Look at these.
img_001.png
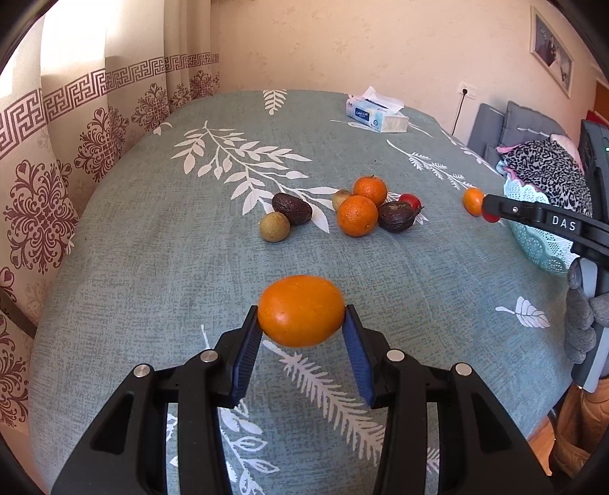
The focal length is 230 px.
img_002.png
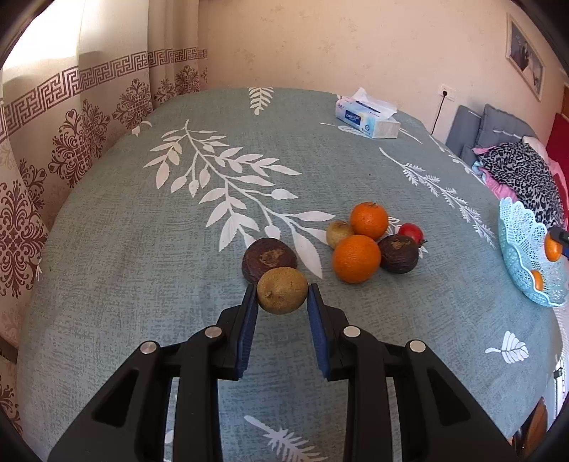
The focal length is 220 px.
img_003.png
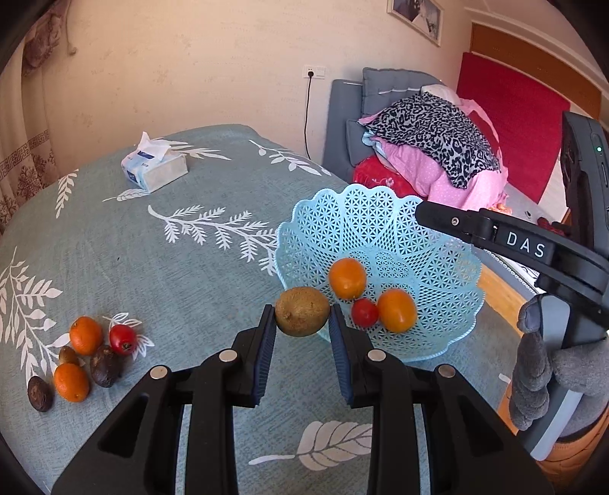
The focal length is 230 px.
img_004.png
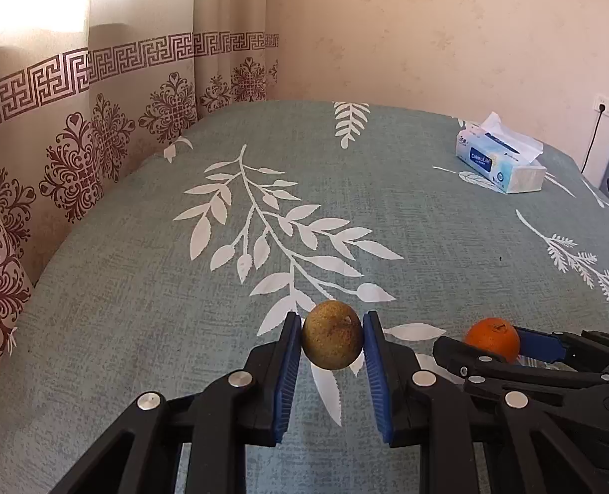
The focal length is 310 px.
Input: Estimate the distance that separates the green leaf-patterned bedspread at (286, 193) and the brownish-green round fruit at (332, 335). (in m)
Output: 0.228
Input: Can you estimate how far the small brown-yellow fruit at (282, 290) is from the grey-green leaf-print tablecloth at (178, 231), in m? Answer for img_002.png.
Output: 0.130
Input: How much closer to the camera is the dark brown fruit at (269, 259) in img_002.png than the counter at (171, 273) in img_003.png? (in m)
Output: 0.077
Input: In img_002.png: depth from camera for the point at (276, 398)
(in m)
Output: 0.108
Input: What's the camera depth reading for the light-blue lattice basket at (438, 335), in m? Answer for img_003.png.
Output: 0.175
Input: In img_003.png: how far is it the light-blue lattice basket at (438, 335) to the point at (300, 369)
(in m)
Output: 0.125
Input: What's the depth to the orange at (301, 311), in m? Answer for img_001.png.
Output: 0.100
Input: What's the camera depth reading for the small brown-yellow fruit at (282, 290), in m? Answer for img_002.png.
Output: 0.109
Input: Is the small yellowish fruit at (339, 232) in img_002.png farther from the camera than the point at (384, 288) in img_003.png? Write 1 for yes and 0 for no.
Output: 0
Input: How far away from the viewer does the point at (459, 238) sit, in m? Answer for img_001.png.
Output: 0.234
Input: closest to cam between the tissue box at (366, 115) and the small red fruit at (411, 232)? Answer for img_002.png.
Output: small red fruit
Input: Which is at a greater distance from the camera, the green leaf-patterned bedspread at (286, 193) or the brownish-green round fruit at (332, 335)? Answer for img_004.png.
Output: green leaf-patterned bedspread
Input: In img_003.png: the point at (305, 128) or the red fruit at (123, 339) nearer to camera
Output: red fruit at (123, 339)
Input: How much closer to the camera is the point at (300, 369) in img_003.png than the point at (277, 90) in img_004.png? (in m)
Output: 0.890
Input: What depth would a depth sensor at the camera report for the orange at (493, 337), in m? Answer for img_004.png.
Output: 0.157
